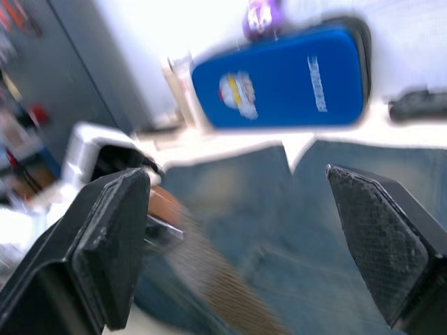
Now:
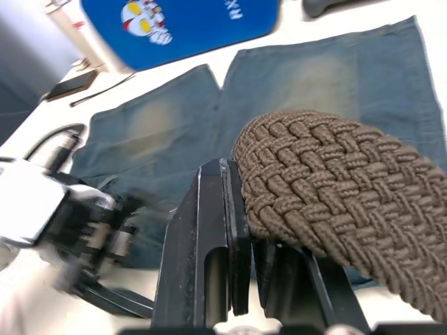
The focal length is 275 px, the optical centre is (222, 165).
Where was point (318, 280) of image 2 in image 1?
on the gripper
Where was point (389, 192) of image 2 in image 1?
out of view
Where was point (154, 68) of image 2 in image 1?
[235, 136]
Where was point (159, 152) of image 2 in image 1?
[217, 214]
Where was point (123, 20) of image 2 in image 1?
[222, 93]
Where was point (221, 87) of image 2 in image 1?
[291, 169]
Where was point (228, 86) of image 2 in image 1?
[299, 170]
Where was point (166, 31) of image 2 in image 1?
[254, 109]
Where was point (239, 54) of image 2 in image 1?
[317, 143]
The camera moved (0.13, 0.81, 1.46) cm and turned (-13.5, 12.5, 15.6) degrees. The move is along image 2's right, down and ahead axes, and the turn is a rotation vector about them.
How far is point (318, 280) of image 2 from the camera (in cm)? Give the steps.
Same point in image 1: it moves with the camera, so can't triangulate
Depth by eye ≈ 5.5 cm
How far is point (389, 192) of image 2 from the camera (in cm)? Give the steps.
Same point in image 1: out of view, so can't triangulate
Depth by eye ≈ 5.9 cm
